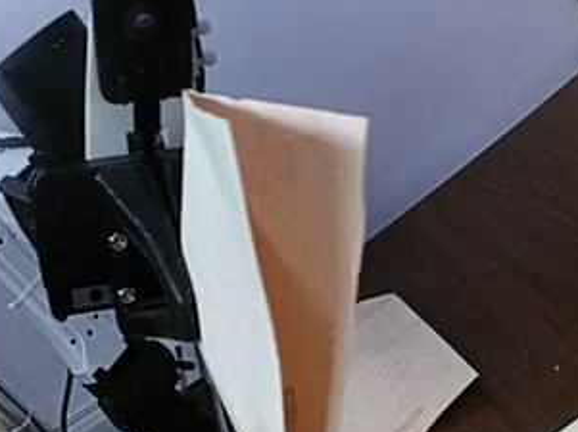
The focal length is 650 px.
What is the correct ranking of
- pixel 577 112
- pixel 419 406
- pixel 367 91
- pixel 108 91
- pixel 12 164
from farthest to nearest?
pixel 367 91
pixel 577 112
pixel 419 406
pixel 12 164
pixel 108 91

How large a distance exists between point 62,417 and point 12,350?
11.3 cm

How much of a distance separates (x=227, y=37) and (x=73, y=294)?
56.1 centimetres

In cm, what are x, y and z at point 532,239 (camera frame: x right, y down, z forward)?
(24.6, 2.7, 63.0)

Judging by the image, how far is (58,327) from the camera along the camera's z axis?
1.895 ft

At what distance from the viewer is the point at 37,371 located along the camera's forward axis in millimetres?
842

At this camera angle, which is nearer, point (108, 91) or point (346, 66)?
point (108, 91)

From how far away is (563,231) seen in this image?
0.61m

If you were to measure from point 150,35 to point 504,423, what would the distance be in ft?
1.33

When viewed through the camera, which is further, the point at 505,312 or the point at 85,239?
the point at 505,312

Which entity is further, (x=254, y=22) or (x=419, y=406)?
(x=254, y=22)

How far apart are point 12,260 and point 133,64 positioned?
398 mm

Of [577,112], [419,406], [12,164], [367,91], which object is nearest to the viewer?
[12,164]

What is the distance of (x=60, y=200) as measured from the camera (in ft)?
0.79

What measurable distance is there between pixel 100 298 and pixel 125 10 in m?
0.12

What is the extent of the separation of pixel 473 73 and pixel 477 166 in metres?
0.14

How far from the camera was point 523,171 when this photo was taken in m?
0.73

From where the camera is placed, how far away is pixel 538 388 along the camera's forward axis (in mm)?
483

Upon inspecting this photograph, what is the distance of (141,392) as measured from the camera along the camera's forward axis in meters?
0.61

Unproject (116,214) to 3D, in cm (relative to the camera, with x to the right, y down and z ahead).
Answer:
(-6.4, 0.0, 23.6)

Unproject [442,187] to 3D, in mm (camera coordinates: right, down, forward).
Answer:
(195, -35, 814)

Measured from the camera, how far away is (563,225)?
61.5 cm

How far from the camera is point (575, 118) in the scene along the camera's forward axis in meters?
0.74
